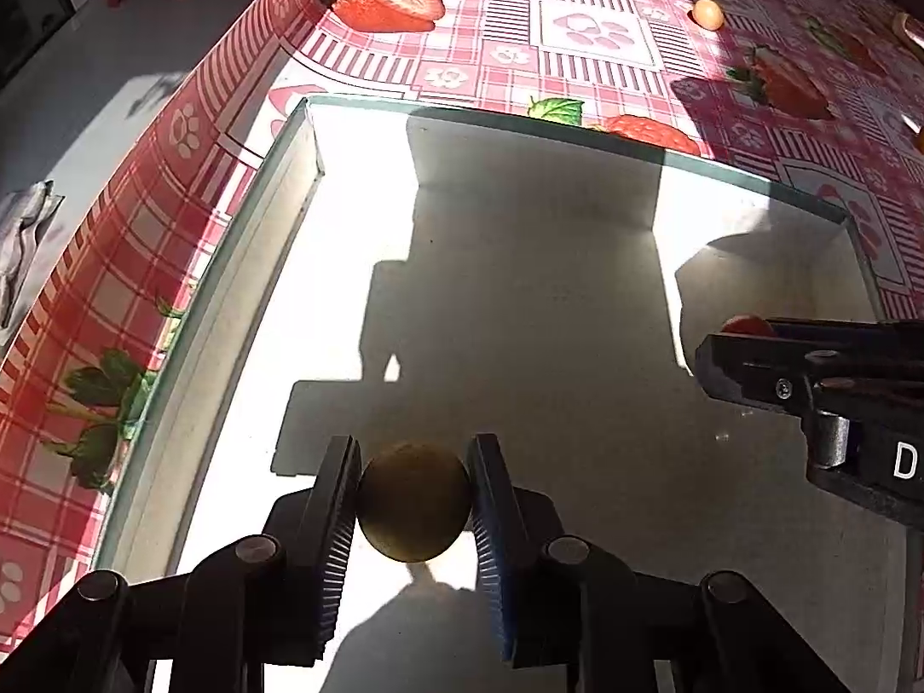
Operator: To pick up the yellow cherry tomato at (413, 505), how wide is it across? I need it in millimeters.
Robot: 25 mm
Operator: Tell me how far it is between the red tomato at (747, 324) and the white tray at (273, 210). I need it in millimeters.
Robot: 147 mm
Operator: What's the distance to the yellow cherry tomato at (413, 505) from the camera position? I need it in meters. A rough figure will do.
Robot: 0.11 m
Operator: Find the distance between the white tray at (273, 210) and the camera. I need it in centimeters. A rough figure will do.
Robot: 16 cm
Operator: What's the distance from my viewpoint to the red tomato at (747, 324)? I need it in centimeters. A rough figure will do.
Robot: 13 cm
